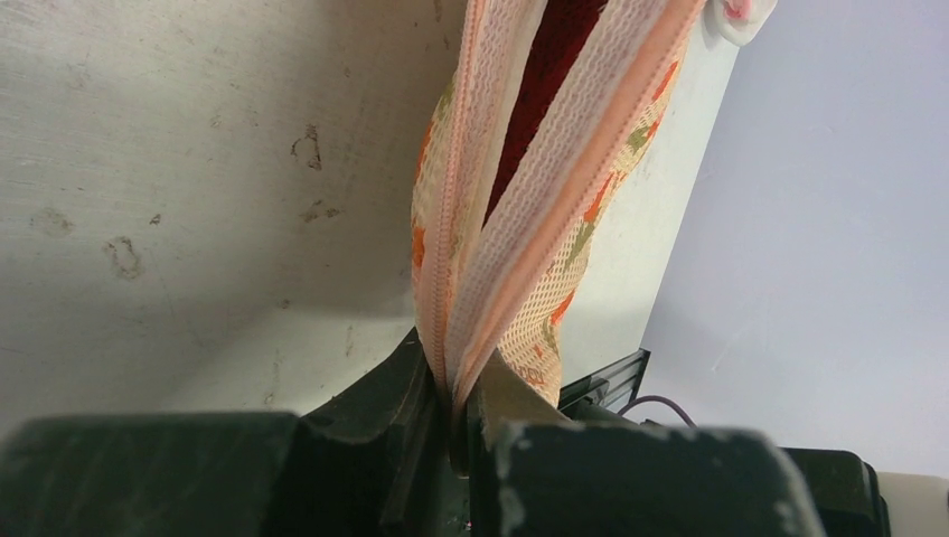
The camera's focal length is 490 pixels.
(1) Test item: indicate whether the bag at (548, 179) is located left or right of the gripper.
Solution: right
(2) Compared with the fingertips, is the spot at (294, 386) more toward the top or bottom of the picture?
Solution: bottom
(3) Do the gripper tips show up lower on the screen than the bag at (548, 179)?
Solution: yes
